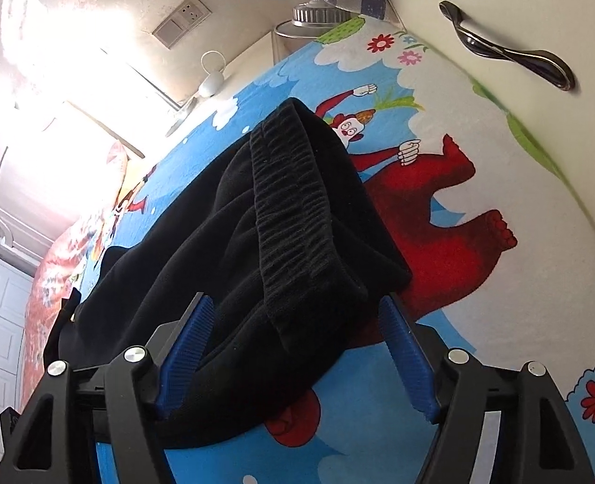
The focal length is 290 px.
the point at [293, 321] or the point at [49, 164] farther away	the point at [49, 164]
the point at [74, 67] distance from lens	0.577 meters
farther-by the point at [300, 401] vs the point at [364, 441]	0.033 meters
the point at [293, 321] ↔ the point at [438, 304] distance	0.078 meters
depth reading for the point at [116, 195]	0.732 meters
range to the point at [438, 304]	0.140 meters
